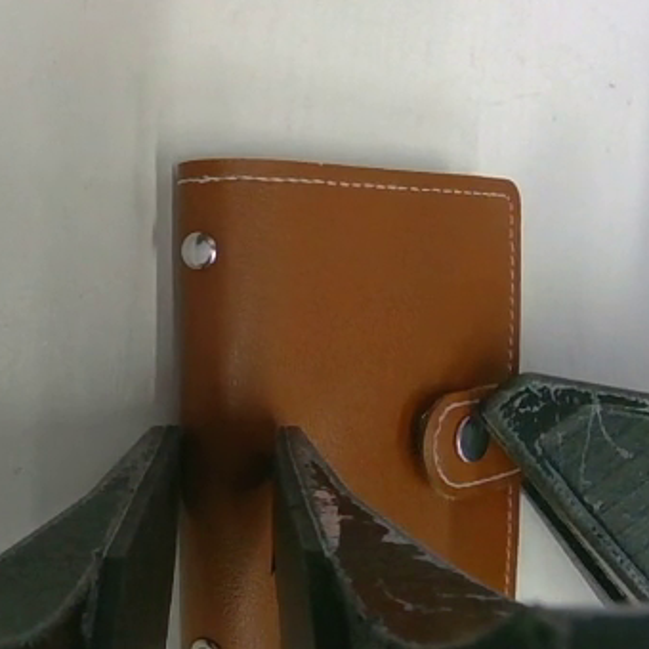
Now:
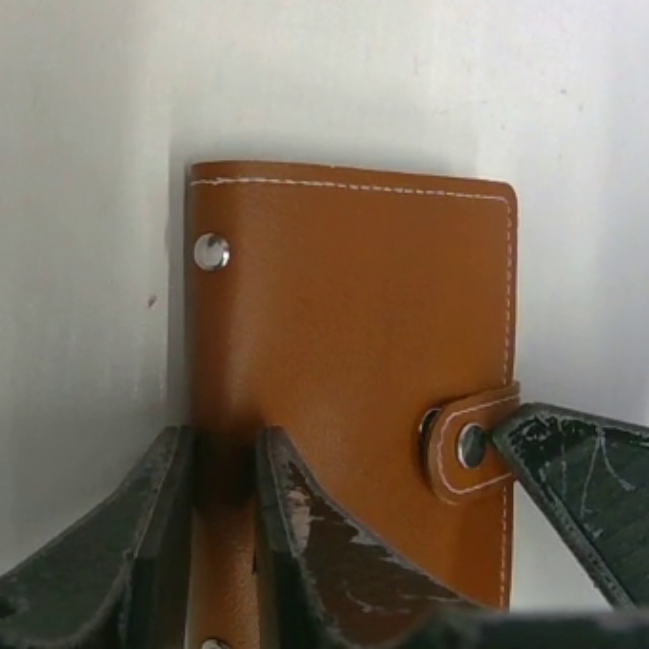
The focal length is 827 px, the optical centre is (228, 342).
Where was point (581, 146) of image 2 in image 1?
[627, 139]
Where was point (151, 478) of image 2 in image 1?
on the gripper
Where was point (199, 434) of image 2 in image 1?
moved
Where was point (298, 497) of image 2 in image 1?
on the gripper
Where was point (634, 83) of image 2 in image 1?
out of view
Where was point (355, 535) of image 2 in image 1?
on the gripper
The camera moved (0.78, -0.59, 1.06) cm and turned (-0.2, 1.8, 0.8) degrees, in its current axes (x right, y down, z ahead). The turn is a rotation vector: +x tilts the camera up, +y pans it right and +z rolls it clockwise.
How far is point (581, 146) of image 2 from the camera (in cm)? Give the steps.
Same point in image 1: (627, 139)
Lens distortion: small
With the camera's turn undone = (627, 139) rotated by (0.2, -1.8, -0.8) degrees = (593, 134)
Shift in x = 593 − 581 = 12 px
Pixels from centre = 593 − 228 = 365 px
Depth = (focal length × move right − pixels from centre × move ahead) / shift = (827 × 0.78 − 365 × 1.06) / 12 = (645.06 − 386.9) / 12 = 258.16 / 12 = 21.5 cm
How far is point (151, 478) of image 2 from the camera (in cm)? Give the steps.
Same point in image 1: it moves with the camera, so can't triangulate
Depth by eye ≈ 11.5 cm
